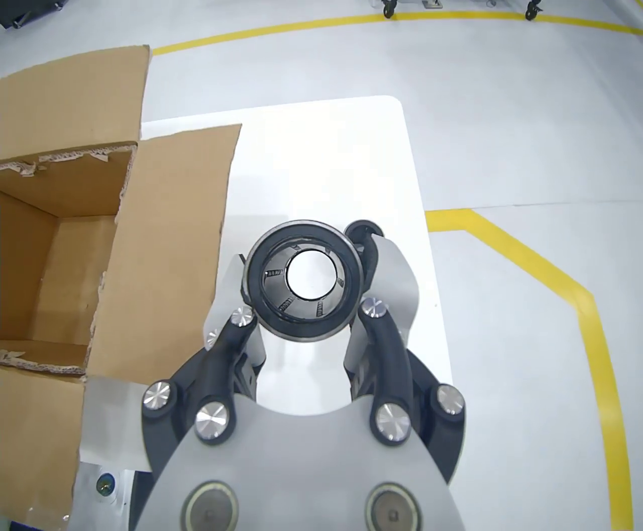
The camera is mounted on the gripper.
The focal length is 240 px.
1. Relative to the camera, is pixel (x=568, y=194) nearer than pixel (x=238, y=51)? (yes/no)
yes
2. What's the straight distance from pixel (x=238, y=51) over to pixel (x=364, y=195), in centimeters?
171 cm
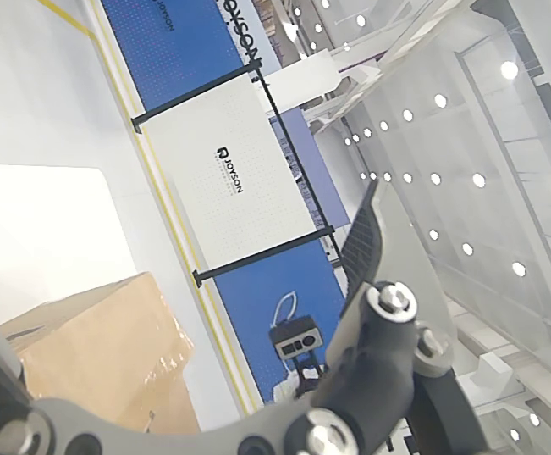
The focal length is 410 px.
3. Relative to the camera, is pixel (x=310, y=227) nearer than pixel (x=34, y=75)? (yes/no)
no
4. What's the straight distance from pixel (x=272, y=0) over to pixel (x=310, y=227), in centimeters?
518 cm
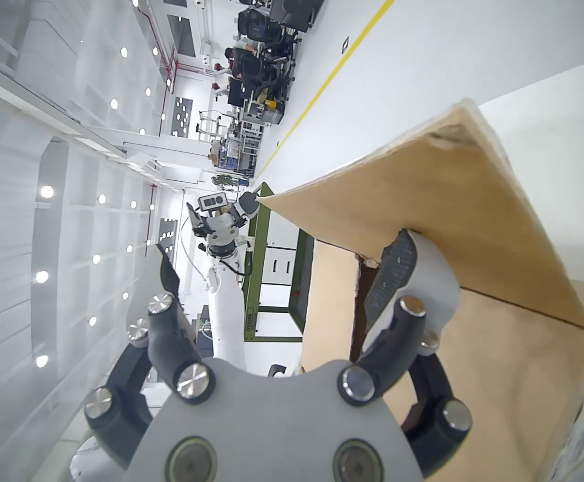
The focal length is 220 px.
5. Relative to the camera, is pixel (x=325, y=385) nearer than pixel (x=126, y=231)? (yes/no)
yes
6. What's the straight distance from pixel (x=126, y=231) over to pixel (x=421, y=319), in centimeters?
747 cm
